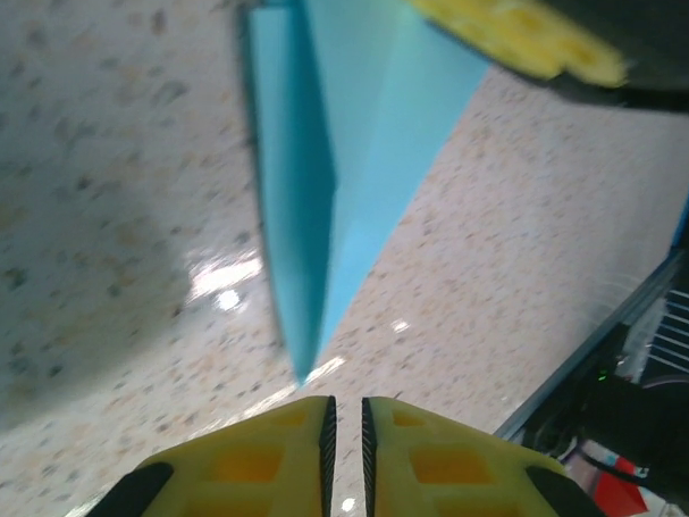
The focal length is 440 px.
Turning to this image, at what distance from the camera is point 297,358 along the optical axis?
133 millimetres

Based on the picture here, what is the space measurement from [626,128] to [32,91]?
309 mm

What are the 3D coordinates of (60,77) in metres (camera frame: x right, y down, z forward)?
(-0.048, -0.030, 0.073)

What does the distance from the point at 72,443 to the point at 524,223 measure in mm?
200

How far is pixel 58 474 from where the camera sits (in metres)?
0.096

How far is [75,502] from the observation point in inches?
3.97

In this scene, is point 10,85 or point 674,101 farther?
point 674,101

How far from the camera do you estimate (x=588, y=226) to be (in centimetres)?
28.5

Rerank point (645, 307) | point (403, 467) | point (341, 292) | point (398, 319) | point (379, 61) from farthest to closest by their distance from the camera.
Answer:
point (645, 307) → point (398, 319) → point (341, 292) → point (379, 61) → point (403, 467)

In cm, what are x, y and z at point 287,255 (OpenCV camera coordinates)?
(-1.5, -0.1, 11.8)

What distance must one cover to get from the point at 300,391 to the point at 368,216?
2.37 inches

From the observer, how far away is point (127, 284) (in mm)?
93

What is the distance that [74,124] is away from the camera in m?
0.076

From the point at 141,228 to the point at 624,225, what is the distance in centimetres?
36.9

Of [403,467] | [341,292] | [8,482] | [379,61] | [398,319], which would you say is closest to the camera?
[403,467]

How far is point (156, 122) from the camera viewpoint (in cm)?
8.6

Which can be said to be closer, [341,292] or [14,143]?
[14,143]

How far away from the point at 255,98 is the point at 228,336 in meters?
0.060

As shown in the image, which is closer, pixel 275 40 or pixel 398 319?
pixel 275 40

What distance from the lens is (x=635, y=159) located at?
1.010 ft

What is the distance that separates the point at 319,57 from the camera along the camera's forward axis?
0.346 feet

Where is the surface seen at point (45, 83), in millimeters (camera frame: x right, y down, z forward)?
(-49, -29, 72)

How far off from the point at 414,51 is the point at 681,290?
2.108 feet
